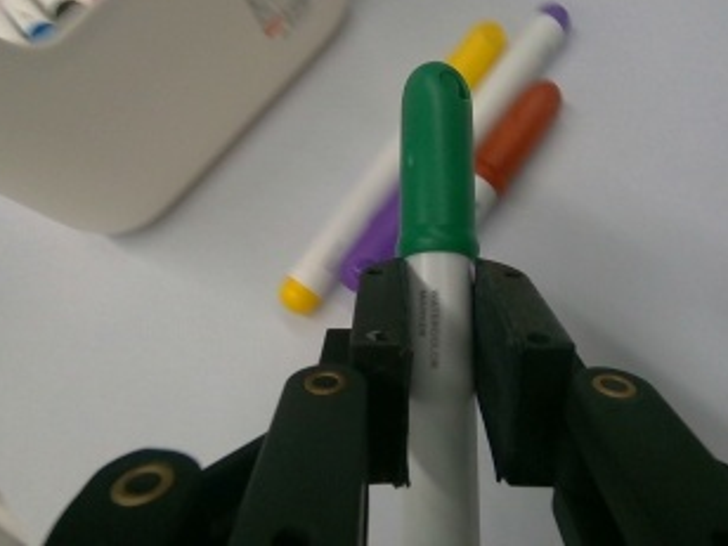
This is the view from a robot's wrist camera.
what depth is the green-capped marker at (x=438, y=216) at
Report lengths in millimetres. Somewhere near 106 millimetres.
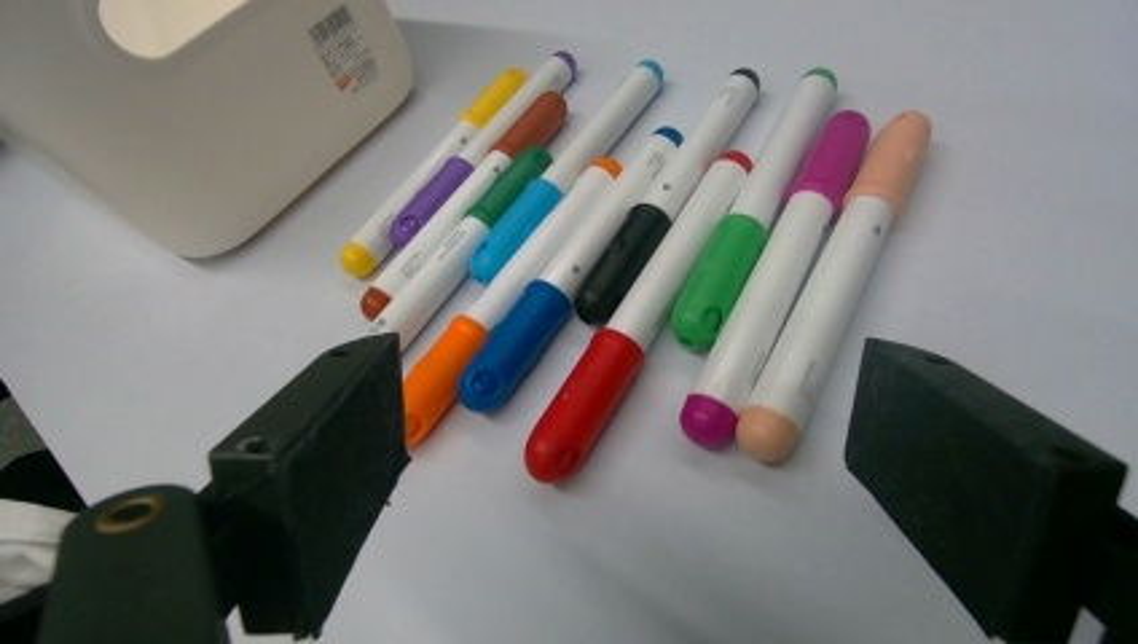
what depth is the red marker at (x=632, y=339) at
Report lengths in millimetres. Somewhere near 175 millimetres.
